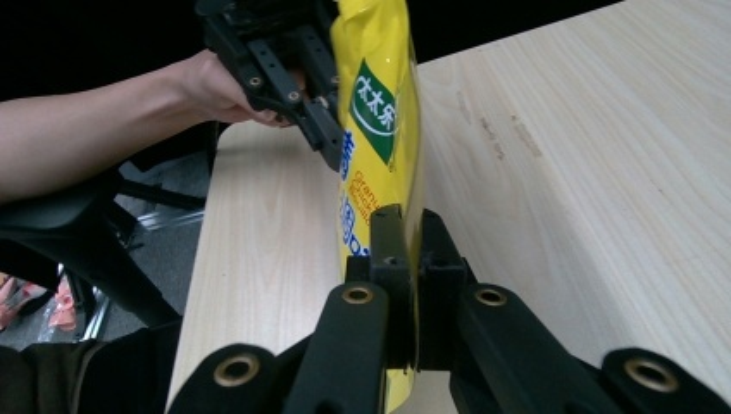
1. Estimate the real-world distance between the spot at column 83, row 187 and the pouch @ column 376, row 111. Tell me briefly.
Straight line: 0.377 m.
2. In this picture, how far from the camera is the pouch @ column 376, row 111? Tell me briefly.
0.114 m, roughly.
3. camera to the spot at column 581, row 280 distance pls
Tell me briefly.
Roughly 0.220 m from the viewpoint.
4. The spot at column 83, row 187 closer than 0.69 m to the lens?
Yes.
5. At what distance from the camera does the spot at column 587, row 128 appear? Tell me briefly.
Approximately 0.286 m.
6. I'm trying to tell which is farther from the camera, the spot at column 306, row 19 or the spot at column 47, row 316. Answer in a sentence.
The spot at column 47, row 316 lies farther out.
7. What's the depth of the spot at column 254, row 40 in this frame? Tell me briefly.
Somewhere near 0.224 m.
